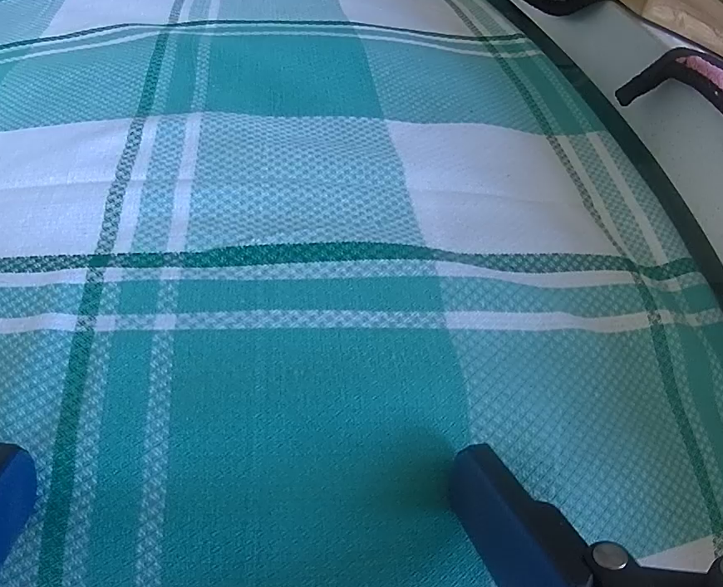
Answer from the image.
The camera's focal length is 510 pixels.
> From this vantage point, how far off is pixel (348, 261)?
14.9 centimeters
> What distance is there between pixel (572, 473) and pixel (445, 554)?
4.2 centimeters
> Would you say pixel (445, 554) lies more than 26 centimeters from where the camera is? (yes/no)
no
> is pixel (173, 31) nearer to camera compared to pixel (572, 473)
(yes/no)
no
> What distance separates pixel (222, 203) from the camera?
15.7 centimeters
